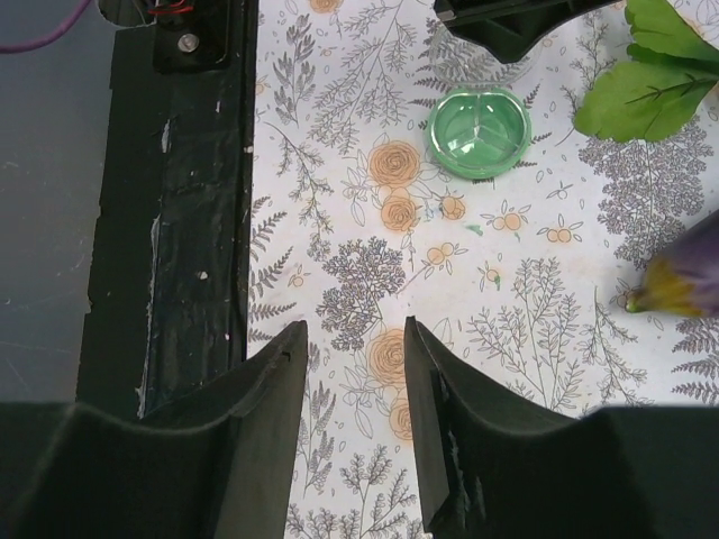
width of the green dish at x=480, y=129 in scene (inches) = 2.8
the green leaf at x=640, y=100 longest dimension (inches) = 2.9
width of the green leaf at x=640, y=100 (inches) = 2.0
camera-to-green leaf at x=640, y=100 distance (inches) = 12.5
straight-line distance the green leaf at x=640, y=100 to the green dish at x=480, y=129 (inches) = 4.5
